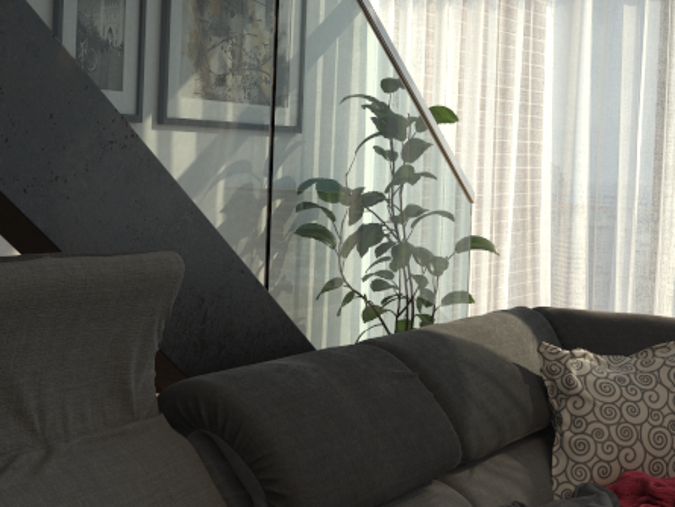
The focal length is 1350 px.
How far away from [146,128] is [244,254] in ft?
1.36

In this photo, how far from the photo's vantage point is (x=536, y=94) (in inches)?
206

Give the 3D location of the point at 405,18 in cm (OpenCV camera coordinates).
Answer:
(28, -95, 538)

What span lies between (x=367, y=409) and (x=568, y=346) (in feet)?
3.59

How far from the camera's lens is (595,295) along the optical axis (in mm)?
5133

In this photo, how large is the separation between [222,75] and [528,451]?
1138 mm

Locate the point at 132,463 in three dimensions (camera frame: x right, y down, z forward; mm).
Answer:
(-315, 323, 2108)

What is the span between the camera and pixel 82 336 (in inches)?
81.5

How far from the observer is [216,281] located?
2587mm

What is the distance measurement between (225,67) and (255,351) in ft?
1.87

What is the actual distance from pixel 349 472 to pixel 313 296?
73 cm

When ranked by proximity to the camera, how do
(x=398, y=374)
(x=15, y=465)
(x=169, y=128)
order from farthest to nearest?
(x=398, y=374) → (x=169, y=128) → (x=15, y=465)

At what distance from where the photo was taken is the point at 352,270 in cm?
315

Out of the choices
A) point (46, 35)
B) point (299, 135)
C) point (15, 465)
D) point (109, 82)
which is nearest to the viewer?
point (15, 465)

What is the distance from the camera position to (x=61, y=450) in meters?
2.02

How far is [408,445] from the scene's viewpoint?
2.54 m

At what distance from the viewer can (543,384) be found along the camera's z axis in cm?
319

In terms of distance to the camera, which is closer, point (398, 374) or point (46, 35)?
point (46, 35)

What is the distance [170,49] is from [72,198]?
1.36 feet

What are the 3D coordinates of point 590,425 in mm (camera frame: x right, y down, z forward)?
(579, 392, 3071)

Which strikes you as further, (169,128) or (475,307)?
(475,307)

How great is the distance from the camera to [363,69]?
3130mm

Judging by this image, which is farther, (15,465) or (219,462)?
(219,462)
